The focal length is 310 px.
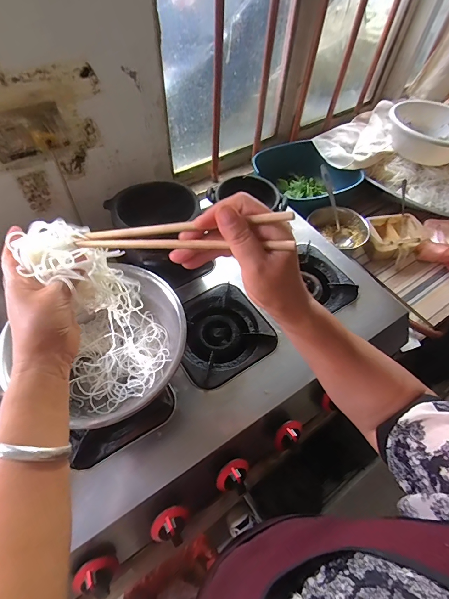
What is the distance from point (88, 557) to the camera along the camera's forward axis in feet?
1.44

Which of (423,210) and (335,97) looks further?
(335,97)

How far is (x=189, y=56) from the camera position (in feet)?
2.28

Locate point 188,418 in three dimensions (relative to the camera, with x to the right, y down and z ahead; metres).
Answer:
(-0.063, 0.209, 0.551)

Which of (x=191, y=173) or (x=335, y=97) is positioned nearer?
(x=191, y=173)

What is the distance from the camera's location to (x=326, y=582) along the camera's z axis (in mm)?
236

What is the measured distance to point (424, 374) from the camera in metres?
1.20

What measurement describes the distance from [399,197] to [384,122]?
327 millimetres

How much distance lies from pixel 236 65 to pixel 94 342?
2.430 ft

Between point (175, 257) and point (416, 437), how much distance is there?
284 millimetres

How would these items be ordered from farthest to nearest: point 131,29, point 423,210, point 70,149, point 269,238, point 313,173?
point 313,173 → point 423,210 → point 70,149 → point 131,29 → point 269,238

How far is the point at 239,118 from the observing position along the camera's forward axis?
0.91 m

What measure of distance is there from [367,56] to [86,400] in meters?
1.36

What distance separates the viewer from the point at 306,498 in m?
0.84

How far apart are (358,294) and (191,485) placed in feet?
1.60

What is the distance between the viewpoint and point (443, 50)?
4.207 ft

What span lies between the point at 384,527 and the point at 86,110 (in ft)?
2.42

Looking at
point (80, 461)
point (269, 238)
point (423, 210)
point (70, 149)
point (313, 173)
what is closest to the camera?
point (269, 238)

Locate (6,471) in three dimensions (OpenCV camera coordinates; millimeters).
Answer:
(-169, 133, 244)

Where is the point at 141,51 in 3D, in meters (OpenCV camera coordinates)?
(-0.150, -0.448, 0.569)

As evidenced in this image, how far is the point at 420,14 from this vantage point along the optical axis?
108.8 cm

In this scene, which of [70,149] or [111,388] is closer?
[111,388]

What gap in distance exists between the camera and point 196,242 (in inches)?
11.40
